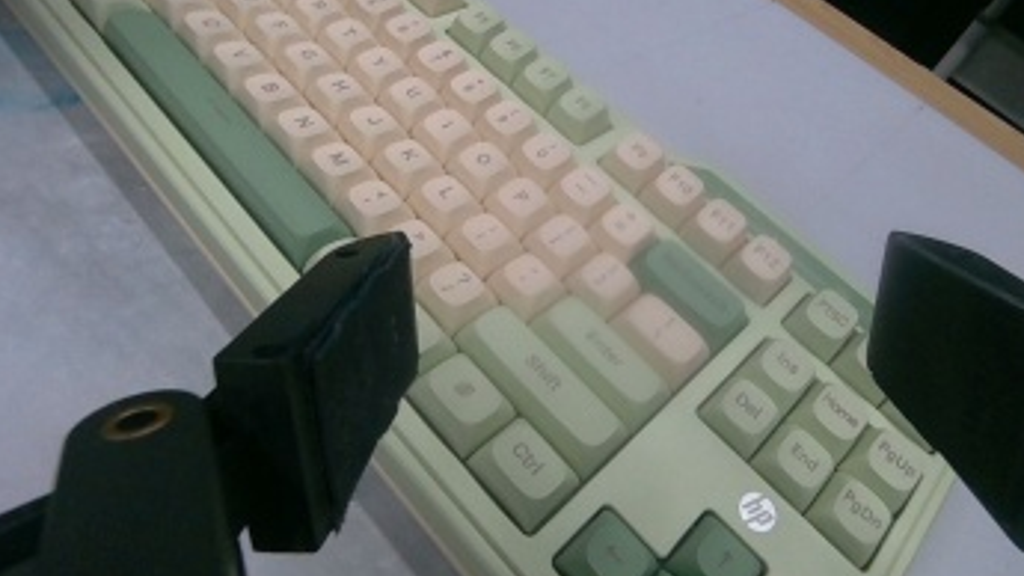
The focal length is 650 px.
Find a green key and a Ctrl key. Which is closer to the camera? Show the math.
Green key: at (277, 197), depth: about 18.2 cm
Ctrl key: at (526, 476), depth: about 15.1 cm
Depths: 15.1 < 18.2
Answer: Ctrl key
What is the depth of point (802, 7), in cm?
46.3
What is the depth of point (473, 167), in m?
0.21
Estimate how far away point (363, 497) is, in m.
0.17
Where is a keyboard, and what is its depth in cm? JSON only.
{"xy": [651, 452], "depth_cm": 17.0}
